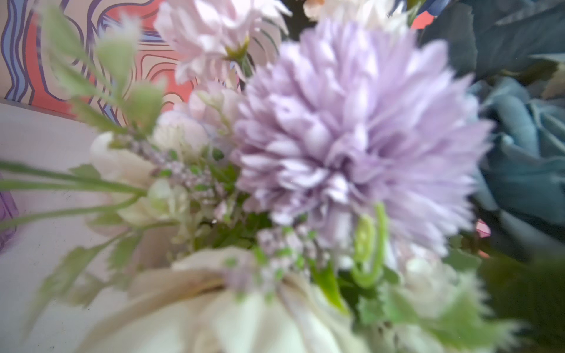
Q: How far left/right must the TCP travel to sit in line with the cream bloom at (183,315)? No need to be exact.
A: 27 millimeters to the left
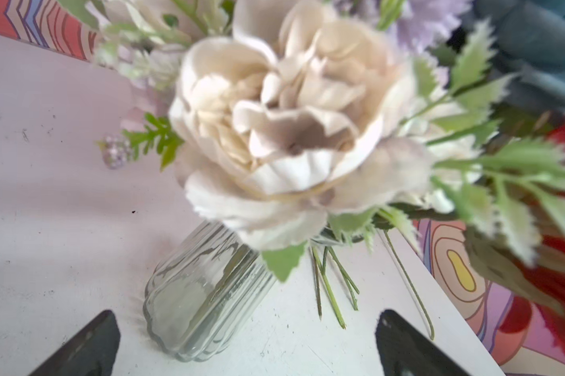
Q: How far left/right must the TCP travel to sit in line with the vase at (222,289)? No need to be exact.
A: 19 millimeters to the left
